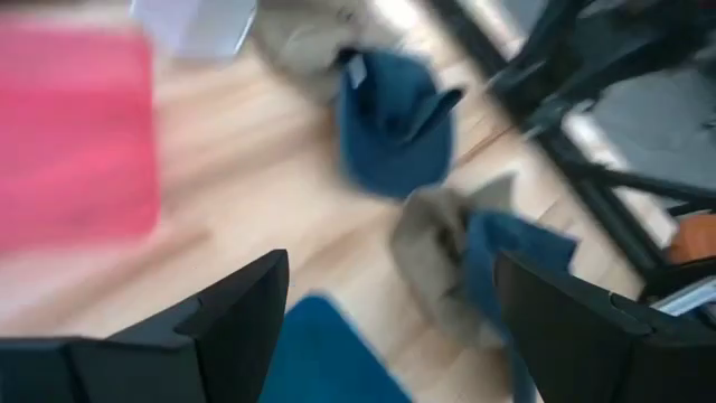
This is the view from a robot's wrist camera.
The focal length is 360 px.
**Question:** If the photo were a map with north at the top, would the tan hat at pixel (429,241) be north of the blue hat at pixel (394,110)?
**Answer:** No

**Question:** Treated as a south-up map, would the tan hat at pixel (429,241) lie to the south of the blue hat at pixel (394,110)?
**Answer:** No

